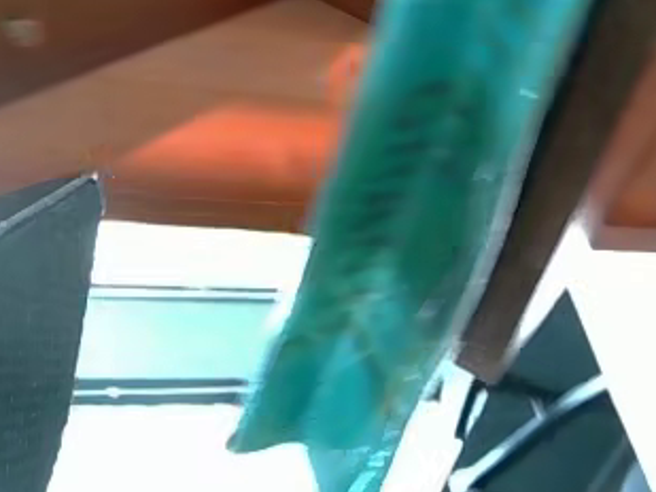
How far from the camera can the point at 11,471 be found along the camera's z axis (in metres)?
0.08

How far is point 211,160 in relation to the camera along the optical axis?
20.8 centimetres

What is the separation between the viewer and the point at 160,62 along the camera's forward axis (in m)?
0.24

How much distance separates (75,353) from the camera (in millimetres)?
98

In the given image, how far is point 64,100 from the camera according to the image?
0.692 ft

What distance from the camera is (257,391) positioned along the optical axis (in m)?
0.12

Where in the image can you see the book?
(487, 41)

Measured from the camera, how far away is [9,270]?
0.253 ft

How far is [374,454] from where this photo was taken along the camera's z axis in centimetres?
12.6
